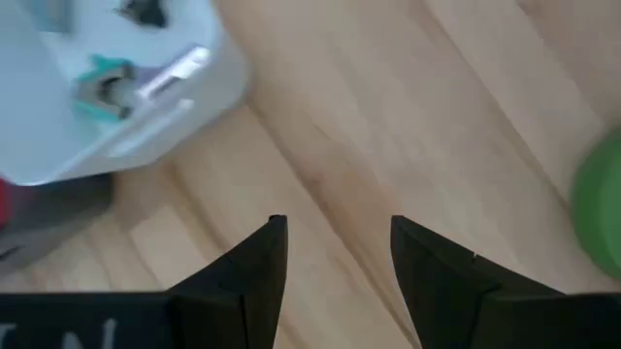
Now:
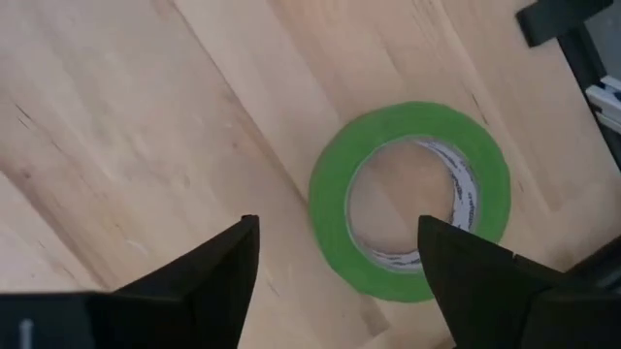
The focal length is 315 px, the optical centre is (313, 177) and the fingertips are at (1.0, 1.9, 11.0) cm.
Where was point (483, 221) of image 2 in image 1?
out of view
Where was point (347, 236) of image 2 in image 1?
out of view
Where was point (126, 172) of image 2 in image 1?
[397, 176]
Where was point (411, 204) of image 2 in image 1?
out of view
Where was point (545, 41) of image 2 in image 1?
out of view
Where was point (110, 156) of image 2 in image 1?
[383, 164]
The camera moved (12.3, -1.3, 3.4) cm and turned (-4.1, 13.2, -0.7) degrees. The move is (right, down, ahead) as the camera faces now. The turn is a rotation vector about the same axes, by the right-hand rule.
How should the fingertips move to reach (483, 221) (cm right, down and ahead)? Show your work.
Same point in image 1: out of view, so can't triangulate
Depth by eye ~ 20.4 cm
Right of the camera = (x - centre x) * depth / focal length = (483 - 313) * 20.4 / 315 = 11.0 cm
Down from the camera = (y - centre y) * depth / focal length = (221 - 177) * 20.4 / 315 = 2.8 cm
From the fingertips = (right, down, depth) - fingertips = (11.0, 2.8, 20.4) - (1.0, 1.9, 11.0) = (10.0, 0.9, 9.4) cm
Between the fingers? no
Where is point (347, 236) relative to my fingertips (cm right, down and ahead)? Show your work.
Same point in image 1: out of view, so can't triangulate
Depth by eye ~ 19.2 cm
Right of the camera = (x - centre x) * depth / focal length = (347 - 313) * 19.2 / 315 = 2.1 cm
Down from the camera = (y - centre y) * depth / focal length = (236 - 177) * 19.2 / 315 = 3.6 cm
From the fingertips = (right, down, depth) - fingertips = (2.1, 3.6, 19.2) - (1.0, 1.9, 11.0) = (1.1, 1.7, 8.2) cm
Between the fingers? no
